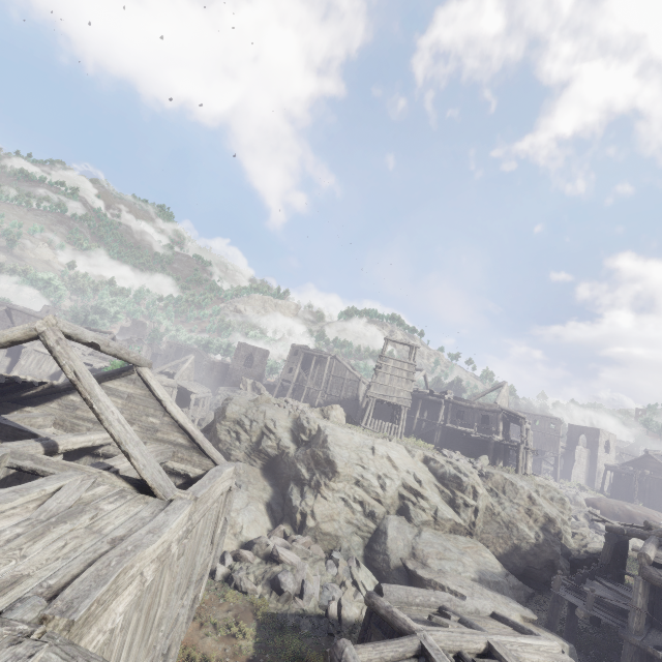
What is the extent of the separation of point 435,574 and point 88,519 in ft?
48.5

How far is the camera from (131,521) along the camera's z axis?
6.22m

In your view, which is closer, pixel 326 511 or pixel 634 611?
pixel 634 611

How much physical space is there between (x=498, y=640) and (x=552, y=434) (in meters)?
58.3

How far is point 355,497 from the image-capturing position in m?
18.5

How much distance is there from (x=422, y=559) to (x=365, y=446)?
663 centimetres

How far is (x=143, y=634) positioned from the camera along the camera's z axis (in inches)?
245

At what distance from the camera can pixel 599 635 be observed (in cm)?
1634

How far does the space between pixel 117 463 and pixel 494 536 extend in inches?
859

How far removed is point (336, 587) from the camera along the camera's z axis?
13703 mm

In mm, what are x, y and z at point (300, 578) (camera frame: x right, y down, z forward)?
(-1245, 10110, 13508)

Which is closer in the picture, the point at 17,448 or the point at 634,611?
the point at 17,448

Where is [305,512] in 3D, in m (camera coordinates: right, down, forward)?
(-1.32, 9.43, 17.19)

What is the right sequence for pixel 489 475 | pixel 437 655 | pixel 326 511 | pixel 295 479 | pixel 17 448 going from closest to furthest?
pixel 437 655 → pixel 17 448 → pixel 326 511 → pixel 295 479 → pixel 489 475

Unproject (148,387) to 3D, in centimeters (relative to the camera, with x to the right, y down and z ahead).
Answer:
(-691, 213, 1252)

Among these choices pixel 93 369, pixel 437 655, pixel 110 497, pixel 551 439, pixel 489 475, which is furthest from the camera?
pixel 551 439

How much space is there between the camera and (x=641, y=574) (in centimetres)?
1227

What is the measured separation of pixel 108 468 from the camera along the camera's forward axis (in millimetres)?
8367

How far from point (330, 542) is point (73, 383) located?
14.4 meters

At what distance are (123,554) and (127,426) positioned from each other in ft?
11.7

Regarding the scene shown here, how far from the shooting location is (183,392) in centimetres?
3844

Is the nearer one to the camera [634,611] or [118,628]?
[118,628]

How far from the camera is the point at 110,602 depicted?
4406 mm
